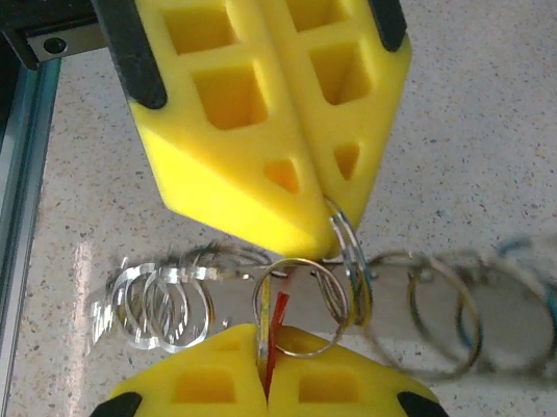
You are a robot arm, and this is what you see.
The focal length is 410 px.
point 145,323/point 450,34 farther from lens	Point 450,34
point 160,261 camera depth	26.3 centimetres
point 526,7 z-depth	41.4 centimetres
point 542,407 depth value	24.1 centimetres
